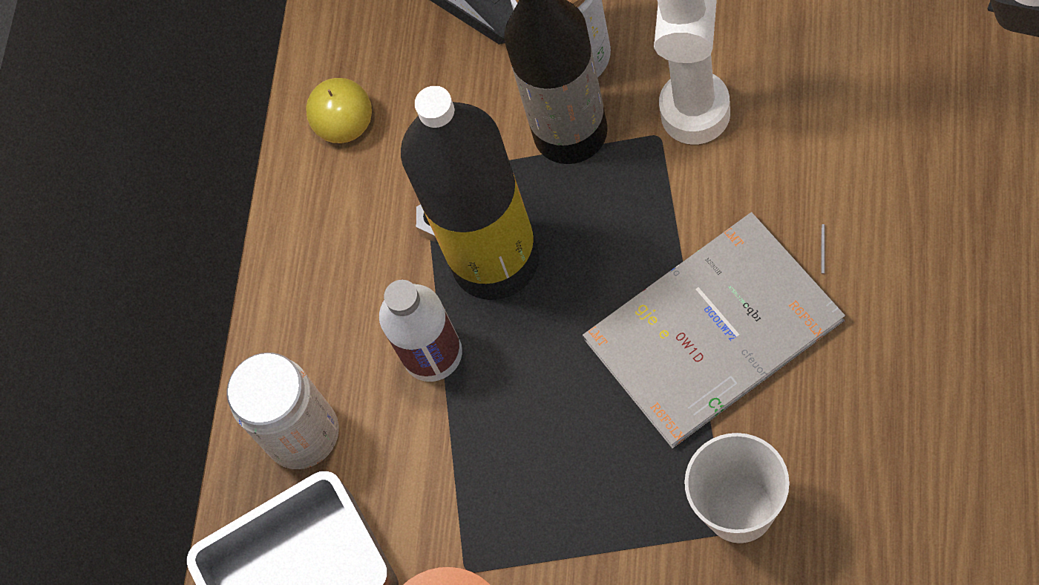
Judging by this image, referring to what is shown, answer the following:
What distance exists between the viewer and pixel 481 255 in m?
1.524

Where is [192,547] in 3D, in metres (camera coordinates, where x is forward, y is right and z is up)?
(1.514, -0.298, -0.232)

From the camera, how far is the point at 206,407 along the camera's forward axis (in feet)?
6.820

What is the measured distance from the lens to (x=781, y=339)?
1.546 meters

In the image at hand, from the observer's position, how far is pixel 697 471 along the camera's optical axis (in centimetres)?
145.6

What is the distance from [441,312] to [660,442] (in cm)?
23.6

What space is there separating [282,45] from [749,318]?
592 mm

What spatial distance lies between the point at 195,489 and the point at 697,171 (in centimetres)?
79.2

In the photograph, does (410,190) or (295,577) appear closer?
(295,577)

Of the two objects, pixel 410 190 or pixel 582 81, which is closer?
pixel 582 81

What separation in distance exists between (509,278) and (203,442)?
65.3 cm

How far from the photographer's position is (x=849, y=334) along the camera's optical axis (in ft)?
5.094

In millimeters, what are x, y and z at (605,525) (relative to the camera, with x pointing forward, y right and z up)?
(1515, 79, -212)

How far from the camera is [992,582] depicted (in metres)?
1.444

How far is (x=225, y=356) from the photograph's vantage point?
5.382 feet

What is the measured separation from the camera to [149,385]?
6.225ft

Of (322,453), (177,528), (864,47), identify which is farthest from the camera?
(177,528)
